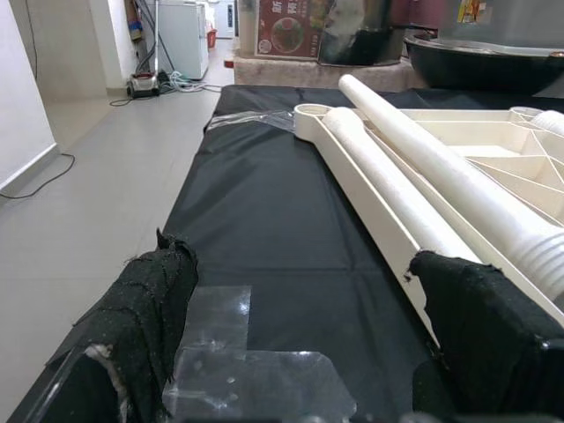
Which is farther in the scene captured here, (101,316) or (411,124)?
(411,124)

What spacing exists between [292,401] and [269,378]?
0.016 m

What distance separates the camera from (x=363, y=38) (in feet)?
3.308

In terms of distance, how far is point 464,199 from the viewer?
0.273 metres

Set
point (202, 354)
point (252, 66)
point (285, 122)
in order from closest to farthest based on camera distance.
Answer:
point (202, 354), point (285, 122), point (252, 66)

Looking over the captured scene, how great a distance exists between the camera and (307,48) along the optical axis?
1.015 metres

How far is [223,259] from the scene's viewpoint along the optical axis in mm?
264

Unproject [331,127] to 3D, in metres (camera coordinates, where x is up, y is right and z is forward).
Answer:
(0.099, 0.050, 0.418)

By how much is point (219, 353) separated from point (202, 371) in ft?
0.043

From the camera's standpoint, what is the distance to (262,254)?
0.273 m

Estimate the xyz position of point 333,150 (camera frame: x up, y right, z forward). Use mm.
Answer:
(68, 48, 391)

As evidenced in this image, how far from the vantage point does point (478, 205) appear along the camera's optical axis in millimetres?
261

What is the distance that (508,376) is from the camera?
0.215ft

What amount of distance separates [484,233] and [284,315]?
5.85 inches

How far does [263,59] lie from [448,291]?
3.426 feet

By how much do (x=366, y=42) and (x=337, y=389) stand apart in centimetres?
103.0

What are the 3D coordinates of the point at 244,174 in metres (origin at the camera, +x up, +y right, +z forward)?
(0.040, -0.046, 0.381)

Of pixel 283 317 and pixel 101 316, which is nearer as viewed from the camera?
pixel 101 316

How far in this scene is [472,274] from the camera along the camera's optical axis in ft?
0.260

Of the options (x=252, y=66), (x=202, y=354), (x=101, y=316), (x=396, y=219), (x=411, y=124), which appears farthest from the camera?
(x=252, y=66)

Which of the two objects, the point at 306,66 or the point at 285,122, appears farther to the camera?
the point at 306,66

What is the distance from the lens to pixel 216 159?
40.7cm

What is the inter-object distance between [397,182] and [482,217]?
7.2 centimetres
